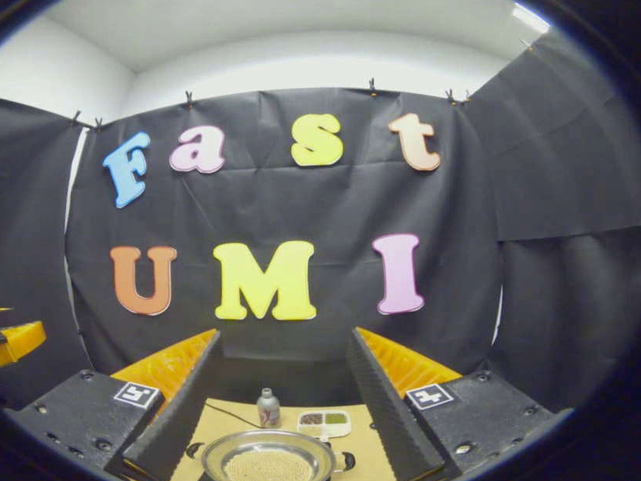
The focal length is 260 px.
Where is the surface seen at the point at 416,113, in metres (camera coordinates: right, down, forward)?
(0.473, -0.654, 0.964)

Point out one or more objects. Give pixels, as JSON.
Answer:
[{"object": "pot", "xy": [268, 465]}]

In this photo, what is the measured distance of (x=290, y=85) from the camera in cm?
118.0

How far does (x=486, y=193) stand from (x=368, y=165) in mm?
536

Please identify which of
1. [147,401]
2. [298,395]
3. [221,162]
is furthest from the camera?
[221,162]

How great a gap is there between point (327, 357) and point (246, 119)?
1138mm

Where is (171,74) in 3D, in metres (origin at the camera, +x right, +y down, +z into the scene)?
(-1.384, -1.891, 1.598)

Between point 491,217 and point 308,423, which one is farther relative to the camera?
point 491,217

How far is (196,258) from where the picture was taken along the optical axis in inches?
32.09

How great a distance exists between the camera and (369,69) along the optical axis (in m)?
1.514

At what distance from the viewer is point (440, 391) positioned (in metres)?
0.072

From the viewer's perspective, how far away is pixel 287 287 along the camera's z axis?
2.719 feet

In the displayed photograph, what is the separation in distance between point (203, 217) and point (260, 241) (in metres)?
0.240

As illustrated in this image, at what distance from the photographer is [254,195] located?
0.889 metres

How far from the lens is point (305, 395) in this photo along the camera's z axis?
772 millimetres

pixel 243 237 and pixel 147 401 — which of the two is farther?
pixel 243 237

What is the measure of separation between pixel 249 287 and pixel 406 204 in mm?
654

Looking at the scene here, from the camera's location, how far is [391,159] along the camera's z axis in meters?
0.916
